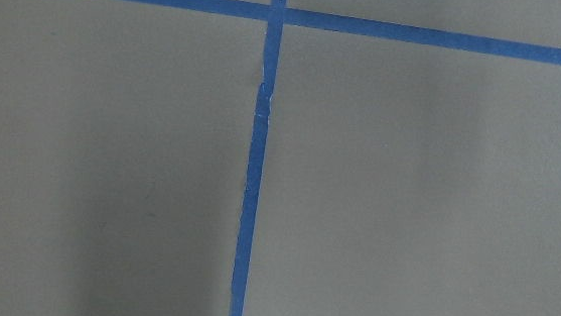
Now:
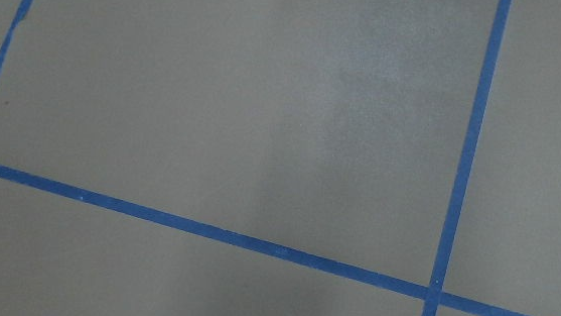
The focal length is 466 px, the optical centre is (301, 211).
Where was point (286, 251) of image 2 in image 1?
out of view
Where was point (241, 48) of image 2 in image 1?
out of view
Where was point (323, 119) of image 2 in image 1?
out of view
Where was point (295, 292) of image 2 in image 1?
[113, 32]
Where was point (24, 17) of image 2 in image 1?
out of view
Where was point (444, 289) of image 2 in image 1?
[288, 4]
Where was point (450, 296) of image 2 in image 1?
[296, 12]
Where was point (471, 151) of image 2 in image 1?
out of view
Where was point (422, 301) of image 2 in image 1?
[265, 22]
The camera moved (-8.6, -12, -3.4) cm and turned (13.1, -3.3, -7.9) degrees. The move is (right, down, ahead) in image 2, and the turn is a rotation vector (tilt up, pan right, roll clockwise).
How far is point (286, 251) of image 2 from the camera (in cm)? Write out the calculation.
In image 1: out of view, so can't triangulate
Depth by eye ≈ 36.4 cm
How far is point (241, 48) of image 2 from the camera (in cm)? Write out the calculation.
In image 1: out of view, so can't triangulate
Depth by eye ≈ 39.5 cm
